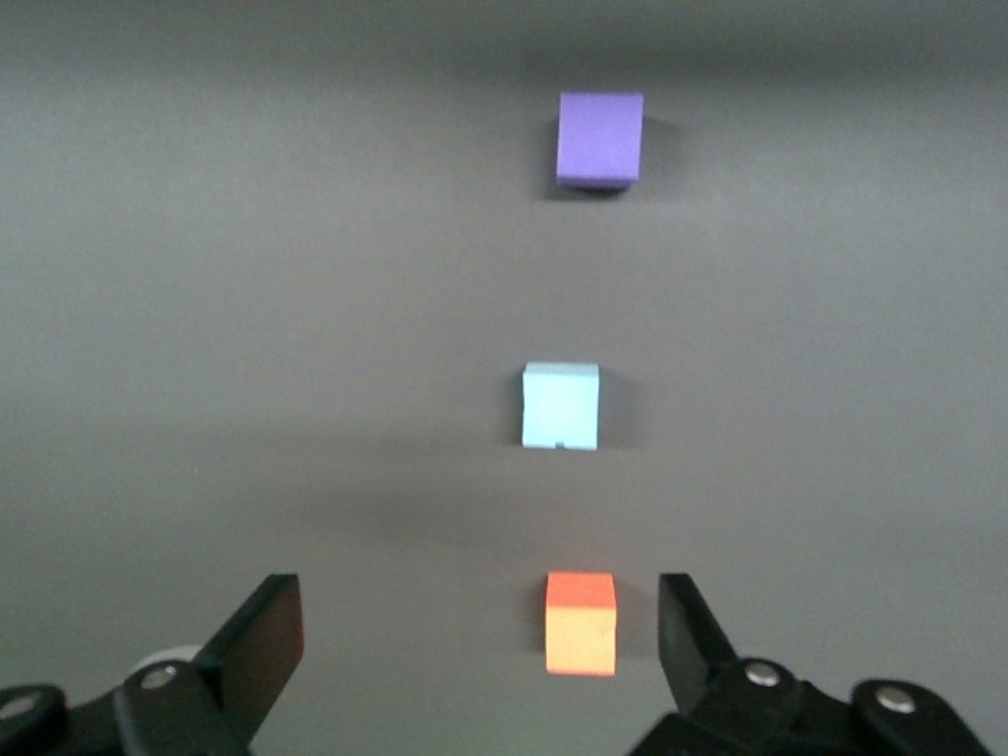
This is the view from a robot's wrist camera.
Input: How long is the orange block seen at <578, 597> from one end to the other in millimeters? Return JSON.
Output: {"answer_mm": 86}
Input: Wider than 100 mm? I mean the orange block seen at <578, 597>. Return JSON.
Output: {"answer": false}
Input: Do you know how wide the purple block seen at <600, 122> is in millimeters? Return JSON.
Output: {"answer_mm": 60}
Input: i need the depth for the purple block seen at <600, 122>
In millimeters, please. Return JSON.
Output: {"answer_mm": 457}
